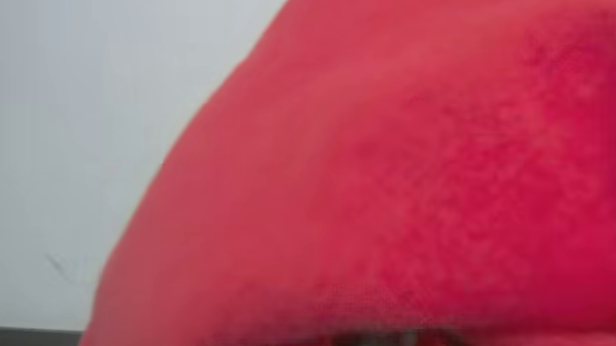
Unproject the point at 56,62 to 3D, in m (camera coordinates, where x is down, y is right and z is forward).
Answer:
(-0.146, -0.329, 0.700)

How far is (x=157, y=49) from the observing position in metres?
0.679

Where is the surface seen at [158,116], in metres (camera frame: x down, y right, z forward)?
(-0.079, -0.205, 0.715)

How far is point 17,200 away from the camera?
0.784 meters

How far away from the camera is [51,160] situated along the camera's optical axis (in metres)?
0.755

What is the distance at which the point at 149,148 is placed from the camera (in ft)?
2.407

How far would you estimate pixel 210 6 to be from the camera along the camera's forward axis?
64.9 cm

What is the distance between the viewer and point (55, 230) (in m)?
0.801

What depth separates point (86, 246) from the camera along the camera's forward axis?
2.651 feet

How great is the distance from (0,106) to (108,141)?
0.477 ft

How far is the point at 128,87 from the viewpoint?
0.704 meters

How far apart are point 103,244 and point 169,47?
0.339 metres

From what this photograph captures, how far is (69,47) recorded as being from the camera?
0.690 m

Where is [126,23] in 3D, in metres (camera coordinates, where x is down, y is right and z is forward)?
(-0.193, -0.231, 0.670)
